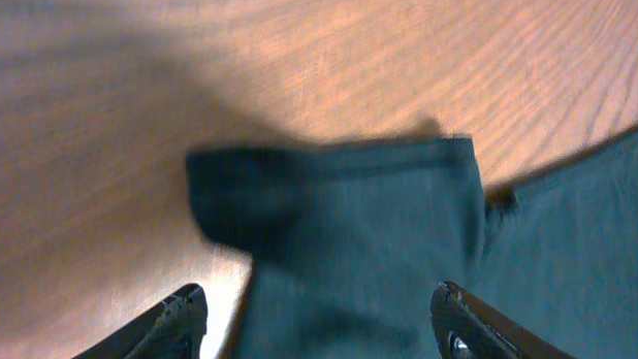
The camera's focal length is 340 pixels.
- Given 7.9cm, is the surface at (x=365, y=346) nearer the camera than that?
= no
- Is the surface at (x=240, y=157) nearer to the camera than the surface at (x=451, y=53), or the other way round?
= surface at (x=240, y=157)
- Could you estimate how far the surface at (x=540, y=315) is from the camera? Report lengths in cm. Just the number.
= 21.8
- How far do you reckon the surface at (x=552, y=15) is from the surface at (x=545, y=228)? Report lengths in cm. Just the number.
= 16.6
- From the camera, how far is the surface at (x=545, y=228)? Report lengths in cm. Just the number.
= 22.9
